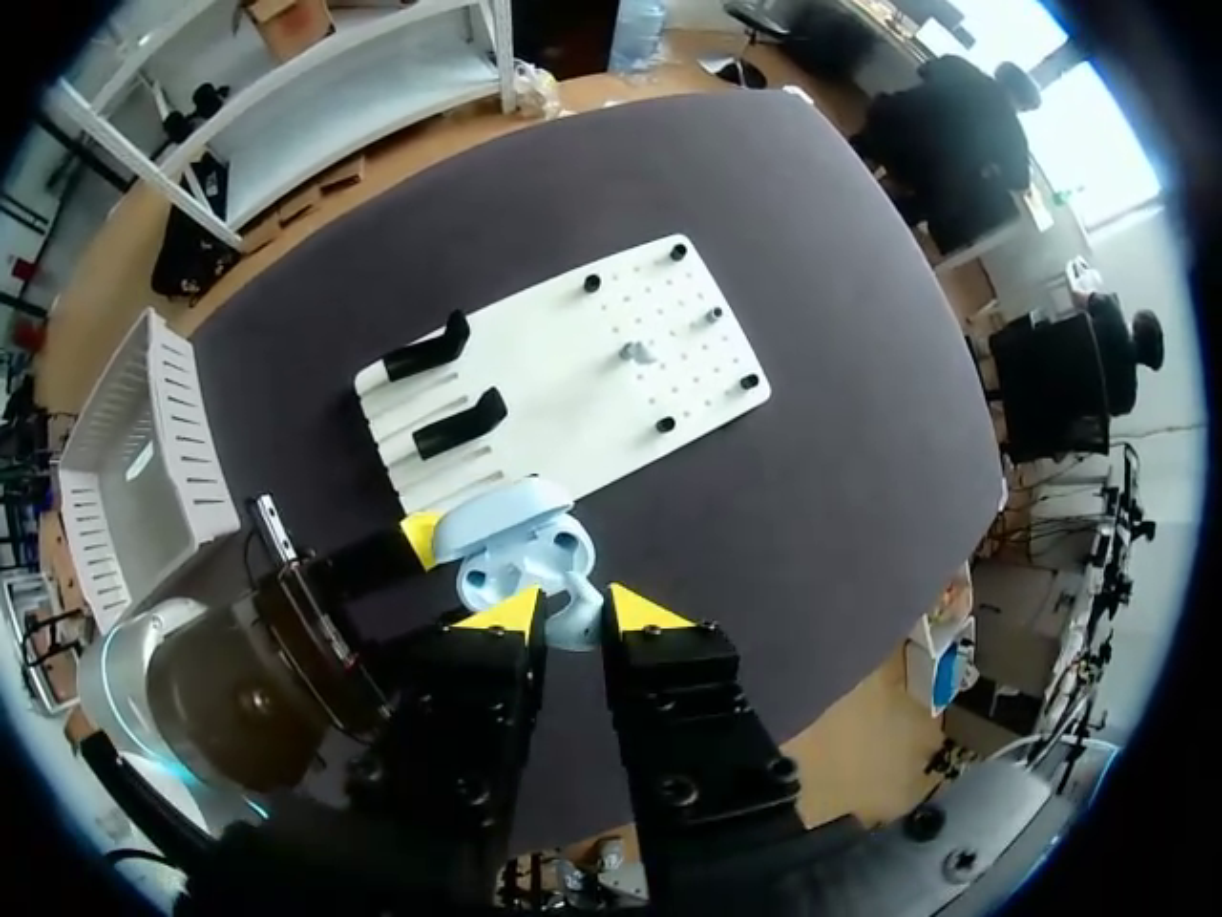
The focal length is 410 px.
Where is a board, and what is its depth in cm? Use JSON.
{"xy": [648, 390], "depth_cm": 29.4}
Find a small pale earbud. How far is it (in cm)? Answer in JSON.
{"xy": [575, 623], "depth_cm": 10.3}
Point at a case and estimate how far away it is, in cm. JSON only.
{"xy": [510, 541], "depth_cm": 13.0}
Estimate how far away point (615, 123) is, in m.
0.318
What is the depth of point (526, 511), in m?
0.119
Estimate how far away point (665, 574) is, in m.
0.294
